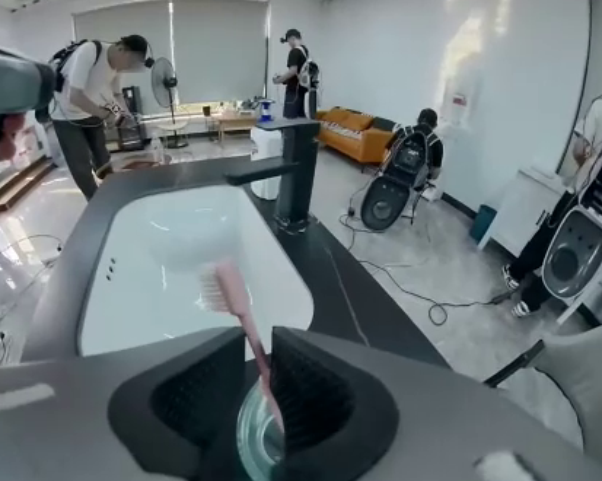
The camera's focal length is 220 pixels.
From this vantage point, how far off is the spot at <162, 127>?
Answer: That's 7.9 ft.
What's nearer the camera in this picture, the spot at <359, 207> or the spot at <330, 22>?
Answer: The spot at <359, 207> is closer.
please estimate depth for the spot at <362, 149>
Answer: 8.4 ft or so.
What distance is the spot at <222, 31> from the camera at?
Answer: Estimated at 8.2 ft.
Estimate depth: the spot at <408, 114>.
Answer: Depth: 8.1 ft.
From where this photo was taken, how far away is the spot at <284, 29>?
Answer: Depth: 9.3 ft.
